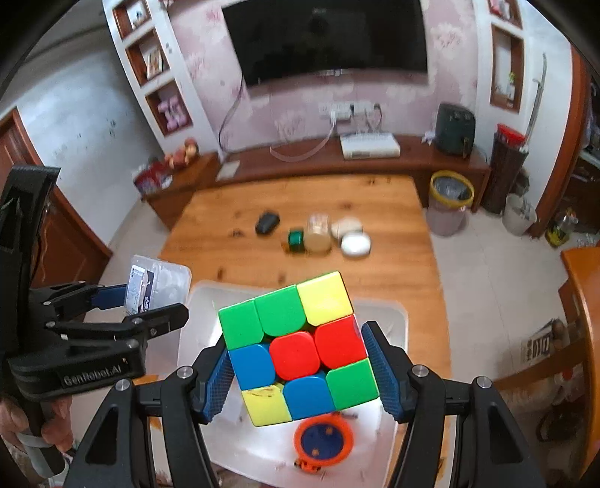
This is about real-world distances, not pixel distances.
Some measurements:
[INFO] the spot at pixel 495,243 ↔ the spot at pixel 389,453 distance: 143.7 centimetres
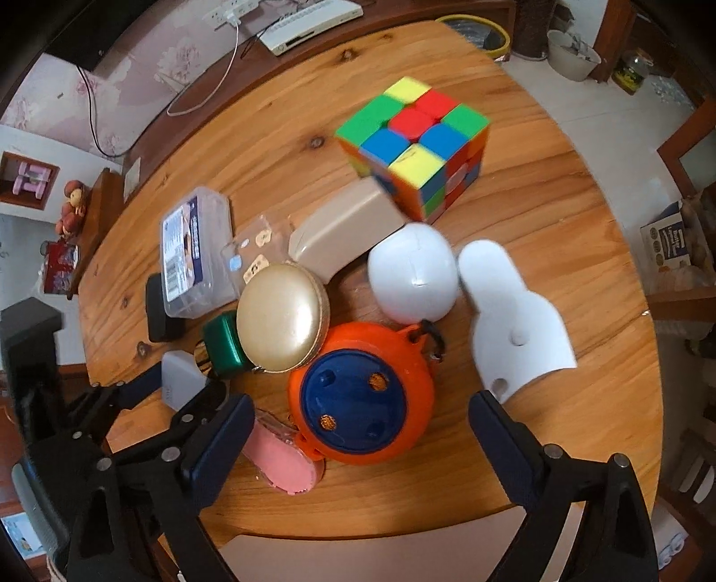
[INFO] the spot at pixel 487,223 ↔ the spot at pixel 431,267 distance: 5.1 centimetres
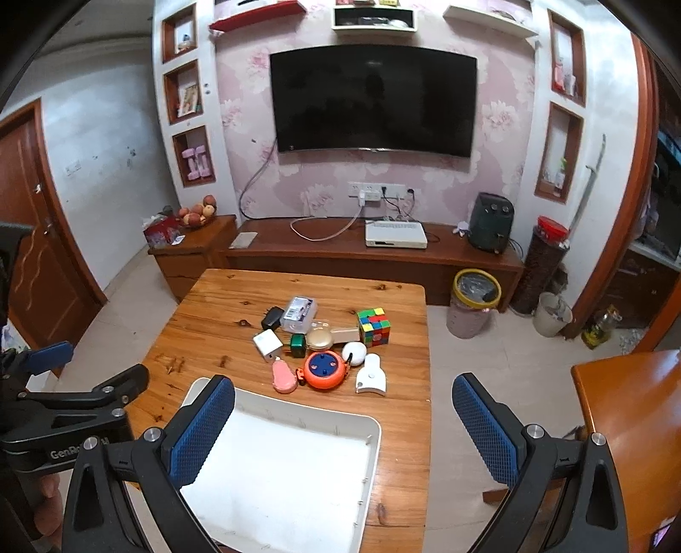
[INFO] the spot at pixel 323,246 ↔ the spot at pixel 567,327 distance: 157.2 centimetres
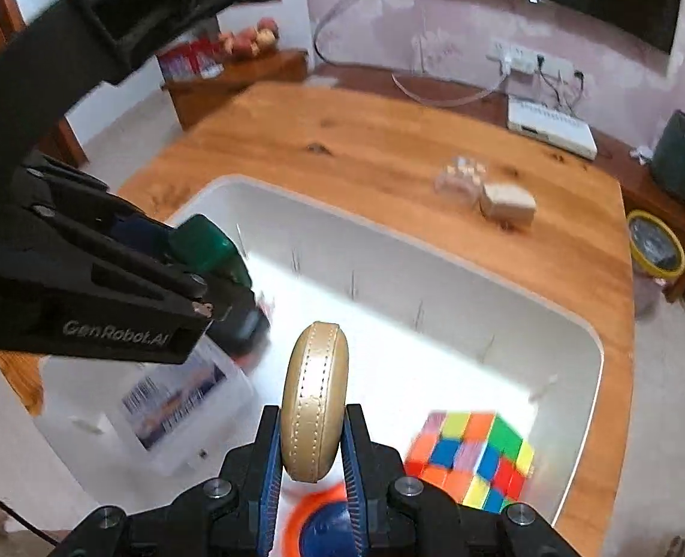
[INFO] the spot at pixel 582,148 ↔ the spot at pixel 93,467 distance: 133.7 centimetres
